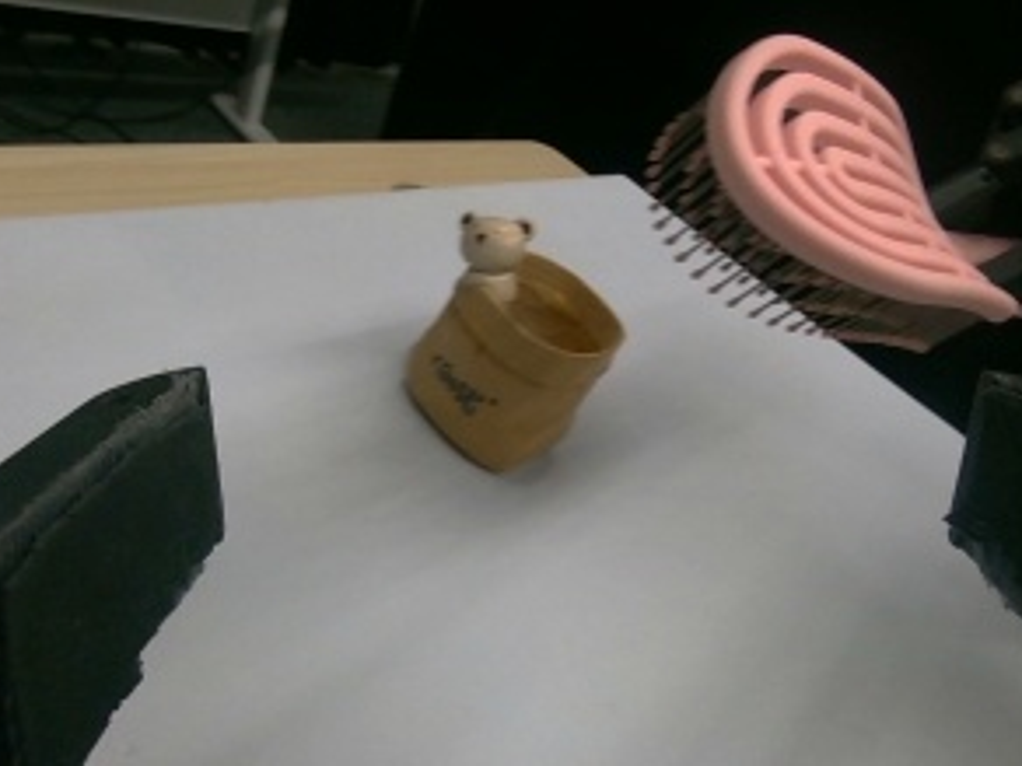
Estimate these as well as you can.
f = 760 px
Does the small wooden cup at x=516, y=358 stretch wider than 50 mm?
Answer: yes
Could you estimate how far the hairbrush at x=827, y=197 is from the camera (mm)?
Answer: Estimated at 176 mm.
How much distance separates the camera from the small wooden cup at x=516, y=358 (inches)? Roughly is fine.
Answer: Roughly 13 in from the viewpoint.
